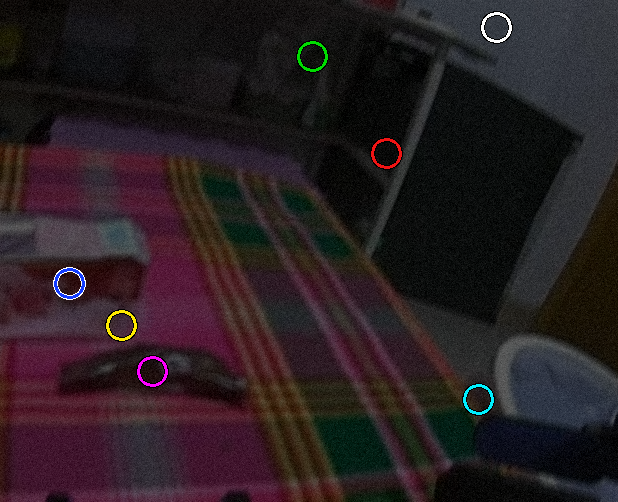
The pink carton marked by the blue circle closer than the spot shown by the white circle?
Yes.
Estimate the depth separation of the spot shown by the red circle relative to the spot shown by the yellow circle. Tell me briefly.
96.1 cm, approximately.
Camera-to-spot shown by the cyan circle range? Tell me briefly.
Somewhere near 35.9 cm.
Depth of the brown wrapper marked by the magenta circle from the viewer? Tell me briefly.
Maybe 22.7 cm.
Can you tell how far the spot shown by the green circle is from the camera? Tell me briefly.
Its depth is about 121.2 cm.
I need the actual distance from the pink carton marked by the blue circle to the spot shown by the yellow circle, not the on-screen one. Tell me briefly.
Around 3.8 cm, point to point.
